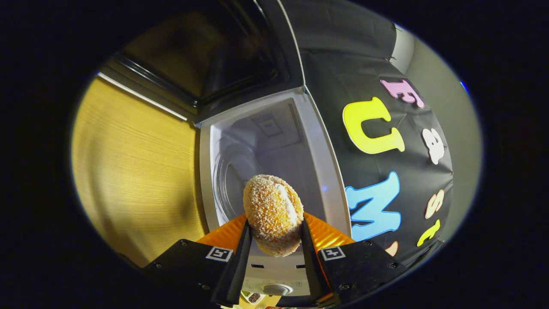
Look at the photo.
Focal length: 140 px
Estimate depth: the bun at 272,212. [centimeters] 11.0
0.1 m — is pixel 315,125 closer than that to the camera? no
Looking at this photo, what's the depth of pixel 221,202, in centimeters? 21.9
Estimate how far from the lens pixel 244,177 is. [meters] 0.316
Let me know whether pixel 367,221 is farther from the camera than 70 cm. no
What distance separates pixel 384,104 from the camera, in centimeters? 49.3
